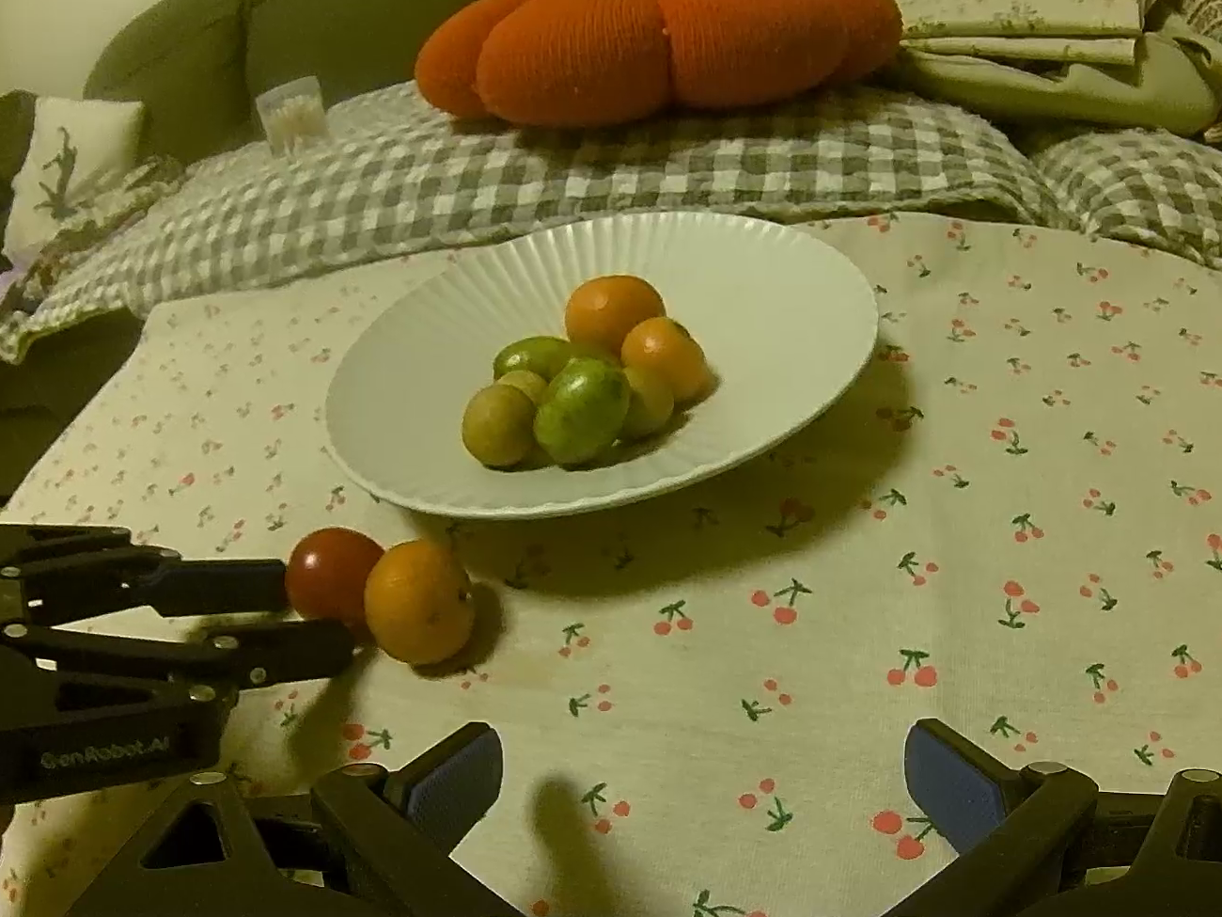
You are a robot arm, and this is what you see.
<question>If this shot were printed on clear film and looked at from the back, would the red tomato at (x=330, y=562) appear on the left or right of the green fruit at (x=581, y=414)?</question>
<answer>right</answer>
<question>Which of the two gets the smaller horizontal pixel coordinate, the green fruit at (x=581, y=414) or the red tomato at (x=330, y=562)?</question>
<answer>the red tomato</answer>
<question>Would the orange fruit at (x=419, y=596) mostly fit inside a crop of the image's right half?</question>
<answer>no</answer>
